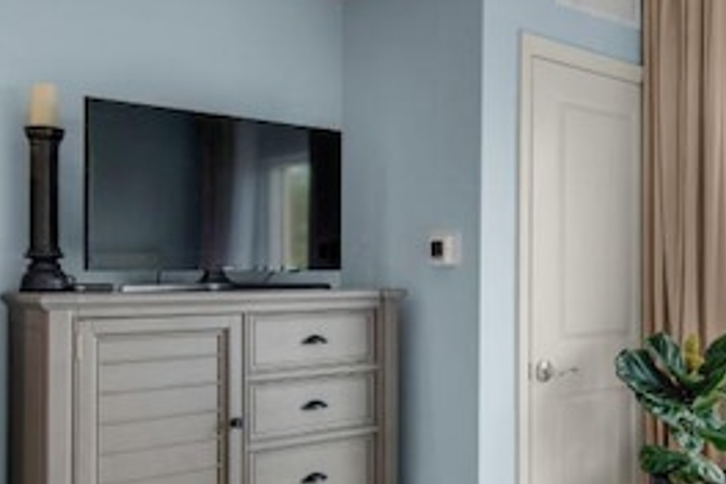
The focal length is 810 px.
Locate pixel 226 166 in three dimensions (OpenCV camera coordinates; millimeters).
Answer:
(-462, -264, 2846)

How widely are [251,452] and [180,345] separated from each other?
0.42 meters

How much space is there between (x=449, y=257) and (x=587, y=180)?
0.66 metres

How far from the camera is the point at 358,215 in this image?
10.6 ft

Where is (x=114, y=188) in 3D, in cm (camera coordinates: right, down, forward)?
(-78, -17, 263)

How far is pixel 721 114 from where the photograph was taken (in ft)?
9.57

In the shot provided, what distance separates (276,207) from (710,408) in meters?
1.70

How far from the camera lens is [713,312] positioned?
292cm

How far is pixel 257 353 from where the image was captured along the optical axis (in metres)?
2.61

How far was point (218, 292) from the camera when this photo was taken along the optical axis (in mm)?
2540

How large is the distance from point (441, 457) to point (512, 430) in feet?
0.88

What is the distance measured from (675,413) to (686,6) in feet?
5.05

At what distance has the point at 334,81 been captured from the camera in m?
3.37

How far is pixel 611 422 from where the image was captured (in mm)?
3109

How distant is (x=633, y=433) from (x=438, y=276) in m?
1.07

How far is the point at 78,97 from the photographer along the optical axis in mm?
2776

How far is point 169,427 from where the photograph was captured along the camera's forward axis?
246 cm

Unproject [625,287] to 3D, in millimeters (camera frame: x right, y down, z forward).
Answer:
(1046, 178, 3161)
